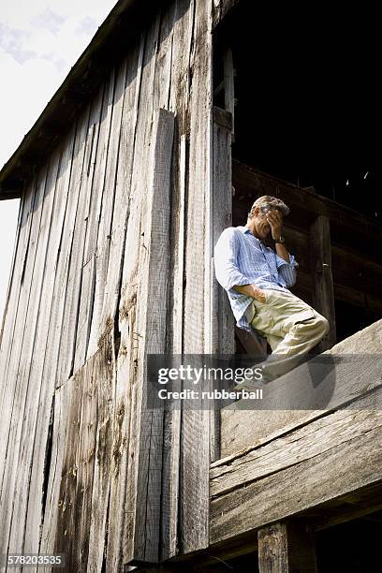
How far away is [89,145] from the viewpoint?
7973 mm

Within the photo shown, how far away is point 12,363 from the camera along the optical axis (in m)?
8.09

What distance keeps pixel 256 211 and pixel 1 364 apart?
4.06 metres

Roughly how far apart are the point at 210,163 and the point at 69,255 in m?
2.35

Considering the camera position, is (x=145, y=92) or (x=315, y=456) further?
(x=145, y=92)

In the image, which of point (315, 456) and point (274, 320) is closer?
point (315, 456)

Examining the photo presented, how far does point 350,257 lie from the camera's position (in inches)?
314

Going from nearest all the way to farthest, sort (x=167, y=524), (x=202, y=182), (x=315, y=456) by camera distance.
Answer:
(x=315, y=456) < (x=167, y=524) < (x=202, y=182)

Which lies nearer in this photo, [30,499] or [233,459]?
[233,459]

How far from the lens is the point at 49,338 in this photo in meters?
7.24

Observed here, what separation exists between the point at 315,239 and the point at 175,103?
202 centimetres

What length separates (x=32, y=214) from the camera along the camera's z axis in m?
9.12

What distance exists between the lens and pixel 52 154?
905 cm

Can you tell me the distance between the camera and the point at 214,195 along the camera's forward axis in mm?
5496

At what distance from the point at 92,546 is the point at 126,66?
4.57 metres

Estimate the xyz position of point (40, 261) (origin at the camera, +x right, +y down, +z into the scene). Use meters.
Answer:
(-1.56, -0.26, 8.31)

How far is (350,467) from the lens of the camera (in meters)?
3.59

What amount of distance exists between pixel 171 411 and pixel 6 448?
303 cm

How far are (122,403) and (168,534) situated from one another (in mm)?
1042

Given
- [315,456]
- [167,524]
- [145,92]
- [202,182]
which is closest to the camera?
[315,456]

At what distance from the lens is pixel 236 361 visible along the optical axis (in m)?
5.03

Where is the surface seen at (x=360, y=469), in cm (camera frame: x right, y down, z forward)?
(75, 81, 353)

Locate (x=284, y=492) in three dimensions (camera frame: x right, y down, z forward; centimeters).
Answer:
(46, 101, 393)
